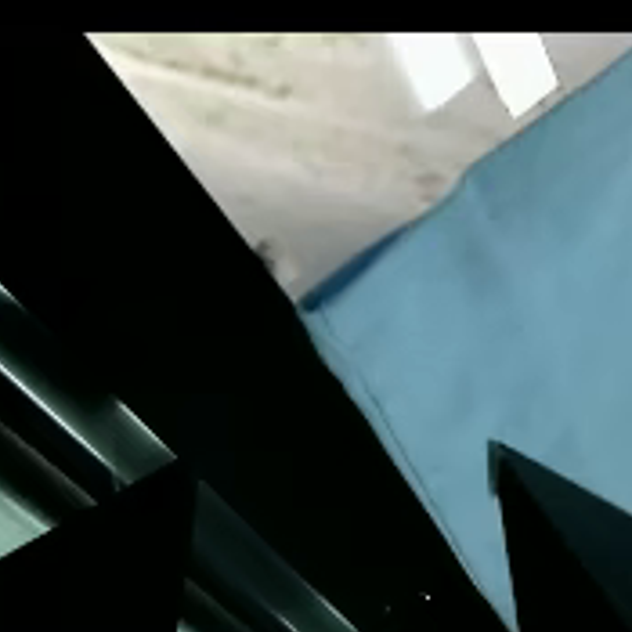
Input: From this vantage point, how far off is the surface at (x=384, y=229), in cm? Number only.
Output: 20.7
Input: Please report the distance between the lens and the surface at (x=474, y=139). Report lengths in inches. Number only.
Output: 8.1
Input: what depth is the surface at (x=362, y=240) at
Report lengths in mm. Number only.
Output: 206
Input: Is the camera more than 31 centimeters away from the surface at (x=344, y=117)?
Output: no
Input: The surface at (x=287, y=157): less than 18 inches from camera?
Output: yes
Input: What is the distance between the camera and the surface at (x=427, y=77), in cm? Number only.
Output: 19.7
